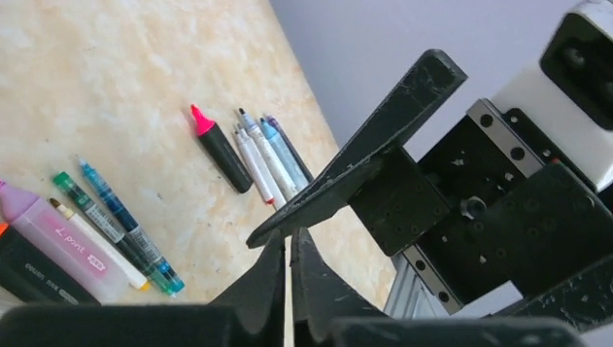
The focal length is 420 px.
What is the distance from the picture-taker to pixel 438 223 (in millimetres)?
218

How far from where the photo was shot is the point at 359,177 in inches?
8.41

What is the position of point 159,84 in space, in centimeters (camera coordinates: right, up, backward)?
(-13.5, 8.2, -38.1)

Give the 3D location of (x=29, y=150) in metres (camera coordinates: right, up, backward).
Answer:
(-0.178, 0.015, -0.261)

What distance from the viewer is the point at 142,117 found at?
350 millimetres

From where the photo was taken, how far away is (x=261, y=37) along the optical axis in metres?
0.582

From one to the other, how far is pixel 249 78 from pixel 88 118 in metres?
0.241

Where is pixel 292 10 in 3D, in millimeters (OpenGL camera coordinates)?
(-23, 268, -694)

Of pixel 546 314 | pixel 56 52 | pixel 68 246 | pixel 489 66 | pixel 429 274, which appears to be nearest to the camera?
pixel 546 314

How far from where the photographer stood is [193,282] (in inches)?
13.34

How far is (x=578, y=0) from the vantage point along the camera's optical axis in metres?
0.556

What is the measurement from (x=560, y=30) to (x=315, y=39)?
57.1 cm

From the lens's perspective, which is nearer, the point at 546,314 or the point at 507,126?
the point at 546,314

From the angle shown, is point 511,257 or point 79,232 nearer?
point 511,257

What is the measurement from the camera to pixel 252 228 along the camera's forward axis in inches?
16.68

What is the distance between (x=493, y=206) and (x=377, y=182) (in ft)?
0.196

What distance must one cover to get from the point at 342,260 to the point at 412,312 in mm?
222

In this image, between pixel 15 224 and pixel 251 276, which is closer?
pixel 251 276

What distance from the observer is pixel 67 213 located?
26.1 centimetres

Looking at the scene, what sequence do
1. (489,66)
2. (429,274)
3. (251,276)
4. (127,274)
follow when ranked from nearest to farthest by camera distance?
(251,276)
(429,274)
(127,274)
(489,66)

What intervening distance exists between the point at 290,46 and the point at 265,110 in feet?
0.765

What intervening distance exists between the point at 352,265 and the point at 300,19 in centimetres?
40.2

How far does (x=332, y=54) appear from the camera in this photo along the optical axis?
69.6 cm
